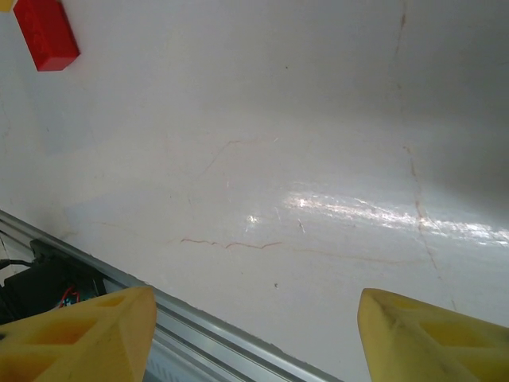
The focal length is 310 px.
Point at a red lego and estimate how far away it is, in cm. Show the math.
Position in the image: (46, 33)
Opposite edges: (26, 40), (68, 23)
Size in the image = √((68 - 26)² + (40 - 23)²) = 45 px
Actual size ≈ 3.6 cm
Distance = focal length · actual size / size in the image = 310 · 3.6 / 45 = 24.8 cm
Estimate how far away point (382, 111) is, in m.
0.127
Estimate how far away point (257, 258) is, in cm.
20.0
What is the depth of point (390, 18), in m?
0.115
